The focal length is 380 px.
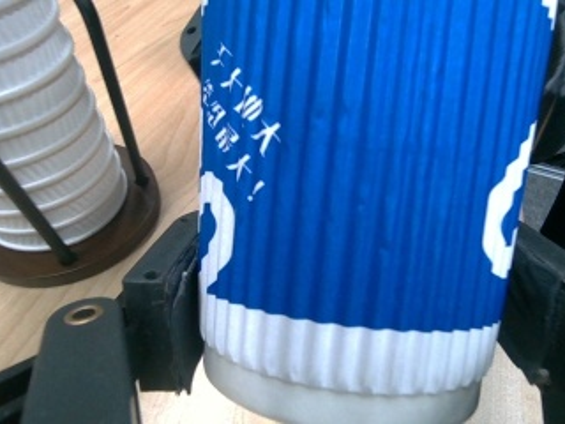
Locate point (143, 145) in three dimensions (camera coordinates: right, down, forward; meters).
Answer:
(-0.101, -0.049, 0.287)

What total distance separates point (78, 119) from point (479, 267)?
0.185 metres

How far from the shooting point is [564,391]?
66 mm

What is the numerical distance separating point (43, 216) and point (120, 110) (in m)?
0.066

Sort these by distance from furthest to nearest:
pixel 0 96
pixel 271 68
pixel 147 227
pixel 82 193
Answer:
pixel 147 227 > pixel 82 193 > pixel 0 96 > pixel 271 68

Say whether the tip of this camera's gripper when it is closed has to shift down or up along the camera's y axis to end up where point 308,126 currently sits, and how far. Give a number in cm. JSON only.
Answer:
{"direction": "up", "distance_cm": 1.9}

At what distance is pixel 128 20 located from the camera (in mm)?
411

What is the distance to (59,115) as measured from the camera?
0.563 ft

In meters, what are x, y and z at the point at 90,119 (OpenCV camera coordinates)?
(-0.094, -0.045, 0.192)

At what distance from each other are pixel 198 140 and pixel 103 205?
0.098 meters

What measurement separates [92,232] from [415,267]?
0.206m

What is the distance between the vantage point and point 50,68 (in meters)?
0.160

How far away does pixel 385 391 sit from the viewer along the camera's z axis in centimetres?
5.6

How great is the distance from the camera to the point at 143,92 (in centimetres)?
33.0

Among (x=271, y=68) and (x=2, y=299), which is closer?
(x=271, y=68)

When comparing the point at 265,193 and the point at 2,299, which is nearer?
the point at 265,193

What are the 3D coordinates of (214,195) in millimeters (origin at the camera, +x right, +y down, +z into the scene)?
(-11, -3, 62)

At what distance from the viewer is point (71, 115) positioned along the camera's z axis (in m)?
0.179

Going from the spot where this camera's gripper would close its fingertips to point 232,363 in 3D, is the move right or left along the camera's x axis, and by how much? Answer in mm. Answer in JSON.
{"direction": "left", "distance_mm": 24}

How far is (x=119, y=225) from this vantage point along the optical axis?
0.226m

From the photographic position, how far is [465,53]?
0.162 ft

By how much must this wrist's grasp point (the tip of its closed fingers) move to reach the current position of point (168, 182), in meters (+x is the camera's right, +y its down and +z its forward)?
(-0.092, -0.027, 0.151)

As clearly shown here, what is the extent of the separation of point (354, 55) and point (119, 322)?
54 millimetres

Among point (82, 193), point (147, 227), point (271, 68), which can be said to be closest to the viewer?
point (271, 68)

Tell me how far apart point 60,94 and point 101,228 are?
81 millimetres

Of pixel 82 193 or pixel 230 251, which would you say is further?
pixel 82 193

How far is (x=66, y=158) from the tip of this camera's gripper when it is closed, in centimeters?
14.0
